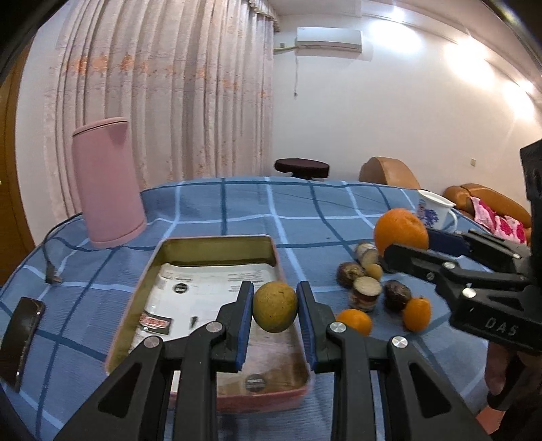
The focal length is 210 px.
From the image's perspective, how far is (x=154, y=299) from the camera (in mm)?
203

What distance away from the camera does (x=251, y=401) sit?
10.0 cm

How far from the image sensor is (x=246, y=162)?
6.977 feet

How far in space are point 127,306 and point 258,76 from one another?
243.6cm

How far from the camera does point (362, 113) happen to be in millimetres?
2069

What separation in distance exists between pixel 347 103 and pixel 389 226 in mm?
2638

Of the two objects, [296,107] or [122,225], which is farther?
[296,107]

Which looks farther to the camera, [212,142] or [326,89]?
[326,89]

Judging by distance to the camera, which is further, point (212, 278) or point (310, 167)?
point (310, 167)

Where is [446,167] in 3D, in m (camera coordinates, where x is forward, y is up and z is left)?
(1.912, 0.867, -2.263)

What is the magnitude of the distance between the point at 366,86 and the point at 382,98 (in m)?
0.251

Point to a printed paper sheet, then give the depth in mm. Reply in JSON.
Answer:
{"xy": [203, 288], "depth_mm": 239}

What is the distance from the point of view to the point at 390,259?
0.401ft

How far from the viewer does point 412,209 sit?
0.499m

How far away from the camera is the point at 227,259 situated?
28.1 cm

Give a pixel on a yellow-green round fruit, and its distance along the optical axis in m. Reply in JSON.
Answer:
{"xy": [275, 306], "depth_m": 0.100}

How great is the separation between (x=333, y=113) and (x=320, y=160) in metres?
0.650

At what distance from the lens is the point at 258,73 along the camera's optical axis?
1790 mm

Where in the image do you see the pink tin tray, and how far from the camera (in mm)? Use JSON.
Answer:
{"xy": [291, 394], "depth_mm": 102}

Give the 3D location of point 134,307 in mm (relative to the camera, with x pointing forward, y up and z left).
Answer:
(156, -70, 131)
